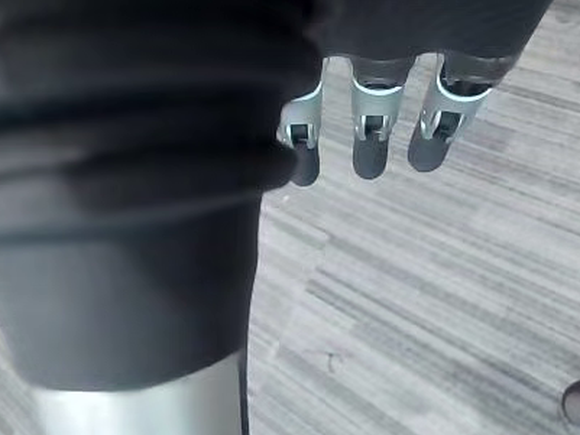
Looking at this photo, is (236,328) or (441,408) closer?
(236,328)

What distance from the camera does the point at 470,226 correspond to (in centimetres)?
60.0

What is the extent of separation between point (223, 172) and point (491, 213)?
607 millimetres

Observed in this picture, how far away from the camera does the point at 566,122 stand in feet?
1.880

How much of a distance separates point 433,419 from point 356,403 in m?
0.113

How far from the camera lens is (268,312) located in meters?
0.725

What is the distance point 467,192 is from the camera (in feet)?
2.009

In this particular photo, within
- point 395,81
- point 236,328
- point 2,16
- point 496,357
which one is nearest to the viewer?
point 2,16

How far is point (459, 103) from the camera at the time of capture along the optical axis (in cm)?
14.3

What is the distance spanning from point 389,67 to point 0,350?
1.254m

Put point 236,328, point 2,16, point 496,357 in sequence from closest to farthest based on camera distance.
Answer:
point 2,16, point 236,328, point 496,357

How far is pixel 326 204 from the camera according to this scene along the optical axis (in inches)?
28.19

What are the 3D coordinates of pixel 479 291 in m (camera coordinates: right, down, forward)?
(0.260, 0.100, 0.574)

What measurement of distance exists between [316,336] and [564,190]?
0.404 m

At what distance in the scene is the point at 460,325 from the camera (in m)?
0.575

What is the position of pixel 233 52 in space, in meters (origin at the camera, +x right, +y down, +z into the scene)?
(-0.006, -0.018, 0.052)

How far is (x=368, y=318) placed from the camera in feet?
2.099

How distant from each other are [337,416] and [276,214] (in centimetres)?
34.5

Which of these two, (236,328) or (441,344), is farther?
(441,344)

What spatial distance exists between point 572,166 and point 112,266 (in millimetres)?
640

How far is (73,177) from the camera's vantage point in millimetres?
48

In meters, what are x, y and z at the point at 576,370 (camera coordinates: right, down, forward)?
(0.354, 0.188, 0.501)
